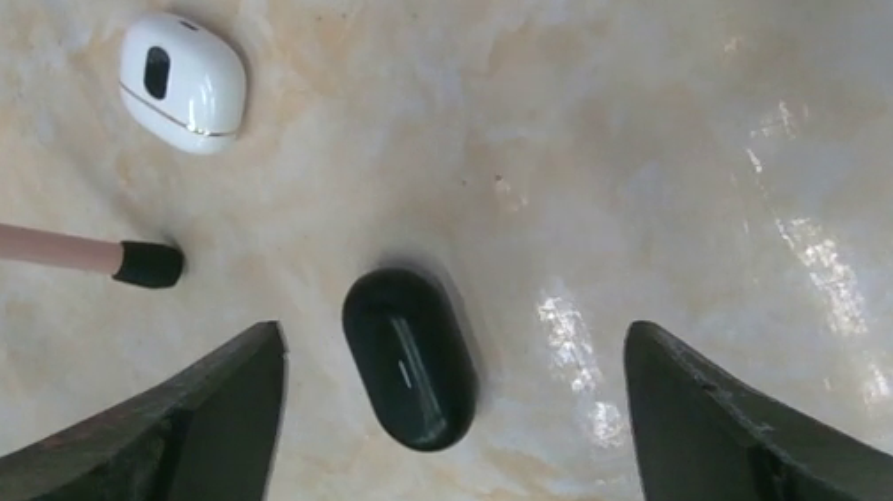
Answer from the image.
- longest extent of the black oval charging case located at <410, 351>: 6.4 centimeters
